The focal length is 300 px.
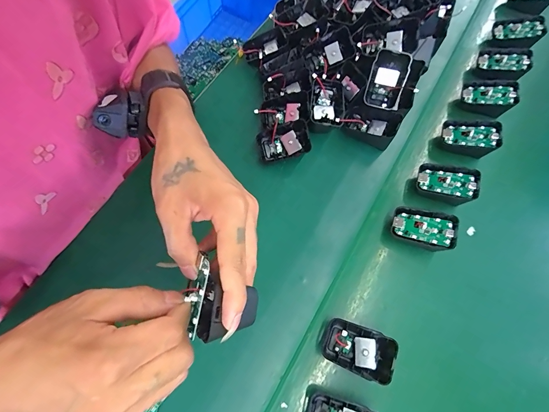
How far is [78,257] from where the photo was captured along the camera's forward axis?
367 millimetres

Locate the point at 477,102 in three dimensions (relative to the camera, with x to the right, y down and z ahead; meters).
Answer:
(0.296, -0.151, 0.433)

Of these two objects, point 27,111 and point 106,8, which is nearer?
point 27,111

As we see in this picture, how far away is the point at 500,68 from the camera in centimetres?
45.4

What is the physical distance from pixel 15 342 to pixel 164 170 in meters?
0.136

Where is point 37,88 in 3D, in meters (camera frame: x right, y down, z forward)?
(-0.173, -0.086, 0.218)

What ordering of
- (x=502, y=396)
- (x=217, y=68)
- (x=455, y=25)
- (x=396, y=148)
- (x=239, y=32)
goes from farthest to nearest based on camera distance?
1. (x=239, y=32)
2. (x=217, y=68)
3. (x=455, y=25)
4. (x=396, y=148)
5. (x=502, y=396)

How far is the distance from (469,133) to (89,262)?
1.725ft

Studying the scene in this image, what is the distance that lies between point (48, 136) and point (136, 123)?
7.4 centimetres

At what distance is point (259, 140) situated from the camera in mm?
398

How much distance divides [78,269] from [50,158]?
0.164m

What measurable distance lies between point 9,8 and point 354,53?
0.360 metres

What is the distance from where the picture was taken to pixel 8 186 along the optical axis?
0.776ft

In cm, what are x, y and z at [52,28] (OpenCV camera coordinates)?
(-15.9, -12.7, 21.4)

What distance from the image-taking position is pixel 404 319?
0.362 meters

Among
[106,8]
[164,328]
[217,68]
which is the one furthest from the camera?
[217,68]

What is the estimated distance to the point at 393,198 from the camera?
0.398m

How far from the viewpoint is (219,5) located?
101.2 centimetres

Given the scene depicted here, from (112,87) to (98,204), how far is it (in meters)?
0.140

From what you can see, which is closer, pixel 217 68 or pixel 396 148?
pixel 396 148

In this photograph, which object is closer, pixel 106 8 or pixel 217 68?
pixel 106 8

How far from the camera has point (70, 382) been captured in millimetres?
161

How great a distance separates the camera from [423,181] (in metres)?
0.383
